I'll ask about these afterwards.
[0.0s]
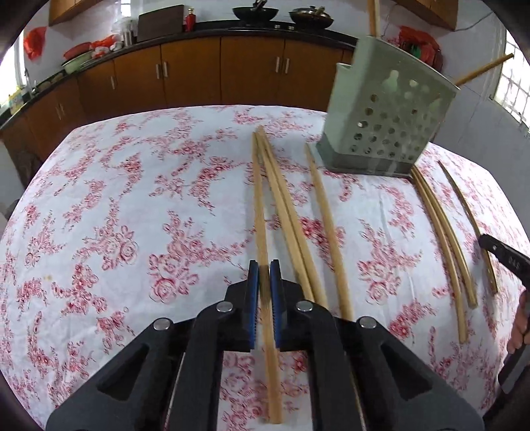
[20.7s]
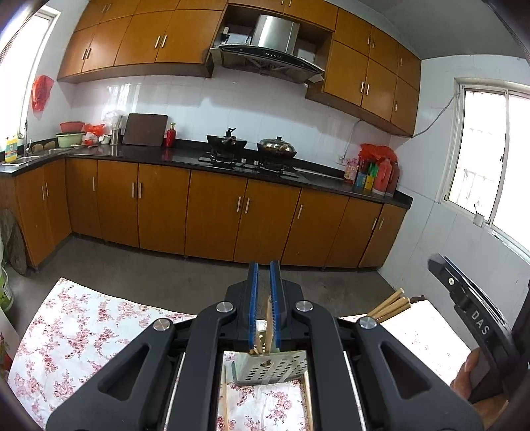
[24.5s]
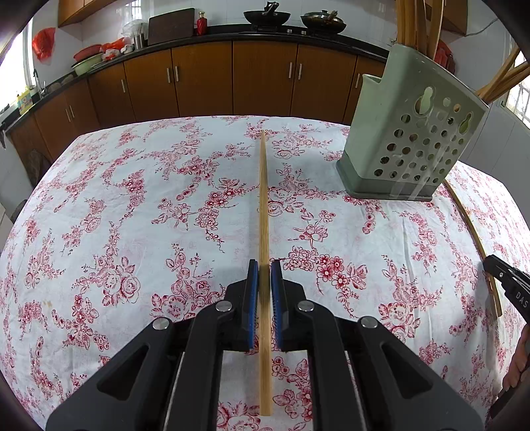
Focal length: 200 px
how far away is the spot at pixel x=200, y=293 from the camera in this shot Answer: I'd estimate 11.2 cm.
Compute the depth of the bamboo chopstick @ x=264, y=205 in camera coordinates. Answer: Depth: 15.4 cm.
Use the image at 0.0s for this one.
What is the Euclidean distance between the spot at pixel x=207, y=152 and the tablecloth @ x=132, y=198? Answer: Close to 8.7 cm.
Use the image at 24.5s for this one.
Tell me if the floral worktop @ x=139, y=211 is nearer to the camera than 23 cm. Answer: yes
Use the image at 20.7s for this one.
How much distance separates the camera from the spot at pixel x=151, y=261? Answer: The camera is 131.1 cm from the spot at pixel x=151, y=261.
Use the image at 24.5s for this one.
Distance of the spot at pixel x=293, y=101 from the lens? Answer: I'd estimate 111.5 cm.
